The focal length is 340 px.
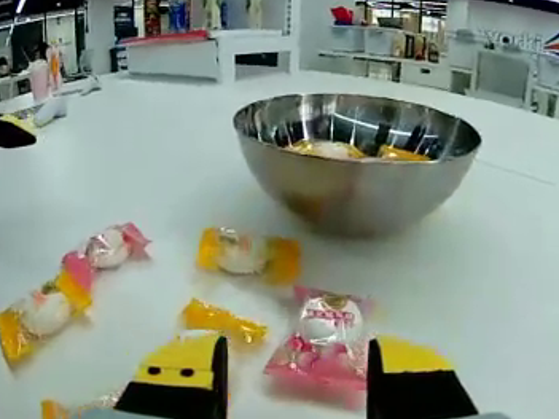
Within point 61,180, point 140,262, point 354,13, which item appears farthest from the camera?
point 354,13

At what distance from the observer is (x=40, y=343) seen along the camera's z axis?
0.160 metres

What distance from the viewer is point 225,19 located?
116.0 cm

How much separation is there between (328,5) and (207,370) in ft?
10.916

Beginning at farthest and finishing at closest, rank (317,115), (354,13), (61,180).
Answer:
(354,13)
(61,180)
(317,115)

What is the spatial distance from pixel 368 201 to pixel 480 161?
1.067 feet

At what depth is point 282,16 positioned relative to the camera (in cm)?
109.1

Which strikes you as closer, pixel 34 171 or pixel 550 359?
pixel 550 359

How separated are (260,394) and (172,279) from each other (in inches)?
4.24

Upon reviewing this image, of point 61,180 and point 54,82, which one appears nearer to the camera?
point 61,180

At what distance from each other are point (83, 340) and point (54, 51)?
4.820ft

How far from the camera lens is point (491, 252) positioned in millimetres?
240

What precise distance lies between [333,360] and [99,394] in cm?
12.4

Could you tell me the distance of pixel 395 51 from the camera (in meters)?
2.235

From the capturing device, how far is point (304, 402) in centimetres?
14.6

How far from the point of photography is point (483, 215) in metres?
0.289

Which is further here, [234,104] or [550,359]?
[234,104]

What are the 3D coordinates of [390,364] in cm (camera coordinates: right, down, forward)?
(3.2, 4.6, 8.8)

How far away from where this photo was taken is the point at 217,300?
21.0cm

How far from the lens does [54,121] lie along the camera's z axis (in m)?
0.661

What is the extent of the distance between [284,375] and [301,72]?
1.201 metres

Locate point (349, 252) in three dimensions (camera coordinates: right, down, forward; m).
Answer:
(0.053, 0.033, 0.253)

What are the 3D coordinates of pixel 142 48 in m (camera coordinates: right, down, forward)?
(-0.588, -0.662, 1.214)
